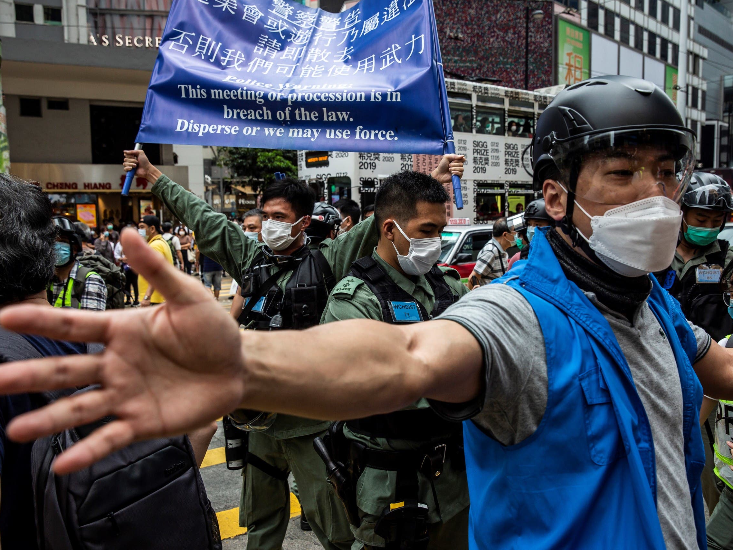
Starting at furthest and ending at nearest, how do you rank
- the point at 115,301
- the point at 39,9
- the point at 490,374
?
the point at 39,9, the point at 115,301, the point at 490,374

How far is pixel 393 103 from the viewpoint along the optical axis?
3413 millimetres

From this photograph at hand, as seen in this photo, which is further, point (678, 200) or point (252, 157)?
point (252, 157)

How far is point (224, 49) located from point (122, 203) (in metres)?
25.7

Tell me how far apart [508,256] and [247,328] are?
4.61m

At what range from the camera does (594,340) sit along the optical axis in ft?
4.21

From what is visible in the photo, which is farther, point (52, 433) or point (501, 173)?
point (501, 173)

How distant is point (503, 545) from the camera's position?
130 centimetres

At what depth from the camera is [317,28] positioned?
3764 millimetres

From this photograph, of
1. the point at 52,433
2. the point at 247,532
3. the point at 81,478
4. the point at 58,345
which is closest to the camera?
the point at 52,433

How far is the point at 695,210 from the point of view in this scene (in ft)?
13.1

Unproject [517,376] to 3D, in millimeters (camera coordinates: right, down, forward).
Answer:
(315, 212, 1163)

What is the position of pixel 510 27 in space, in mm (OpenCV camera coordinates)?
(9558, -16427, 36980)

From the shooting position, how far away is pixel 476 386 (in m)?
1.14

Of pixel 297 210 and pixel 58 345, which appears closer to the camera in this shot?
pixel 58 345

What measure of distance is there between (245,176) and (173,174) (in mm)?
4935

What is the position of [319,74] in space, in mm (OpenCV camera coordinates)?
(-296, -1265, 3539)

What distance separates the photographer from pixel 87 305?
425 cm

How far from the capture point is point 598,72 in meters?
46.9

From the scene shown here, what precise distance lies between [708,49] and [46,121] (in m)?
65.0

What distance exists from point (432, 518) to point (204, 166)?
136ft

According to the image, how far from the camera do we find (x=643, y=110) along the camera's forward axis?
1.46m

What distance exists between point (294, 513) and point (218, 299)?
389 inches
